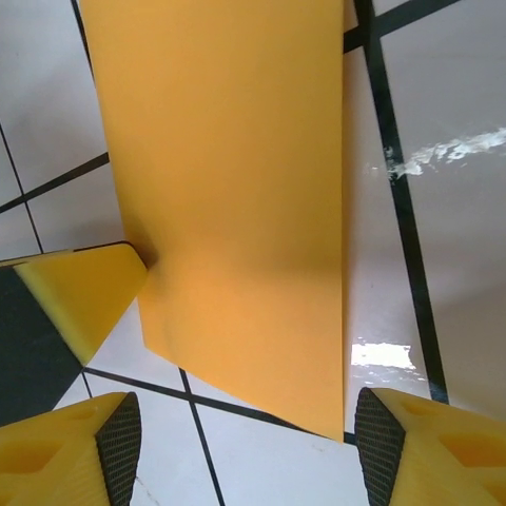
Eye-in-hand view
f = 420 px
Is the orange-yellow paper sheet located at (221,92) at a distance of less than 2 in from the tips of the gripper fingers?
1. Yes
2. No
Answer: 2. No
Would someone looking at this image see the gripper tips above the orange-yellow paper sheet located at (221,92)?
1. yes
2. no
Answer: 2. no
